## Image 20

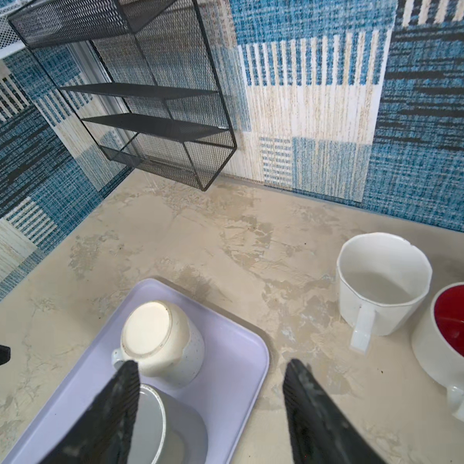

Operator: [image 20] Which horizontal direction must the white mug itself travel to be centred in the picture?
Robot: right
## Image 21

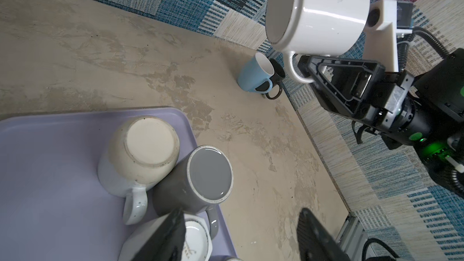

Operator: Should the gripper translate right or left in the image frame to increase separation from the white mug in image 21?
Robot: right
